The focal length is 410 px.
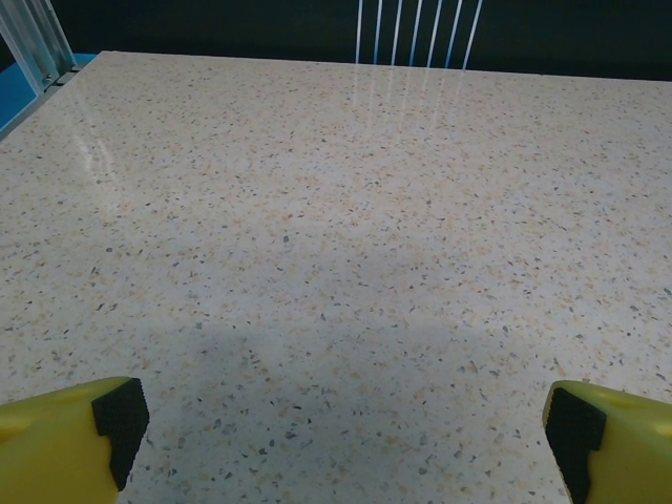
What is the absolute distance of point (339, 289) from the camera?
0.21m

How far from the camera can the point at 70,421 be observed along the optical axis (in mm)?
71

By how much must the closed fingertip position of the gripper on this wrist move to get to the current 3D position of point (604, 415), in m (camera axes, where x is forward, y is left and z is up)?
(-0.020, -0.047, 0.005)

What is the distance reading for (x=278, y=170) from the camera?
282 mm

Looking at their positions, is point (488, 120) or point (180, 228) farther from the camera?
point (488, 120)

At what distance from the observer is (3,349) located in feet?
0.61

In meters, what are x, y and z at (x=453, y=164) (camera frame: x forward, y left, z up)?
(0.293, -0.084, 0.062)

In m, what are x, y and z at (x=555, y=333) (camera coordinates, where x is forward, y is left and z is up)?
(0.200, -0.108, -0.040)

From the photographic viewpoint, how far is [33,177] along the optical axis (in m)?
0.27

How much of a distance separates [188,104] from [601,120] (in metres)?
0.35

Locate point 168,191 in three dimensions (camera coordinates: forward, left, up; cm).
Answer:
(26.5, 10.9, 3.9)

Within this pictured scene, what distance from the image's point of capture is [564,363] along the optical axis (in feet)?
0.62

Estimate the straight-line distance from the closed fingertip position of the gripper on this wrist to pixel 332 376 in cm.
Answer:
9.1

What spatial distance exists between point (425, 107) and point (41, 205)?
29.3 cm

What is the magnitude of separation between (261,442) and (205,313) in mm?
70

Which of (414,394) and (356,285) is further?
(356,285)

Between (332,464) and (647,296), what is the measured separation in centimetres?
18.8

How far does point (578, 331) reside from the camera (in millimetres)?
201

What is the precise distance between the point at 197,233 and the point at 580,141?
11.63 inches

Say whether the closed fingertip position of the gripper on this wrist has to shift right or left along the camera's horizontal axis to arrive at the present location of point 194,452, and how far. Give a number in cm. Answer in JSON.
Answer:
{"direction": "left", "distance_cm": 5.7}

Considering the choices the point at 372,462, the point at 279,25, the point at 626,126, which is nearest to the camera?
the point at 372,462

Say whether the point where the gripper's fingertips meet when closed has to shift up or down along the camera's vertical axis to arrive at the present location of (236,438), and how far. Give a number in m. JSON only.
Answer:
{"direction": "down", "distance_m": 0.041}

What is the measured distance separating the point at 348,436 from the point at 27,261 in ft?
0.64

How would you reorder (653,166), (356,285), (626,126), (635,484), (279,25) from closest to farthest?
(635,484) → (356,285) → (653,166) → (626,126) → (279,25)

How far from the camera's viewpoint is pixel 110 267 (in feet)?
0.72

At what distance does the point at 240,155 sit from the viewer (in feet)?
0.96

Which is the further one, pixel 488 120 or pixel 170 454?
pixel 488 120
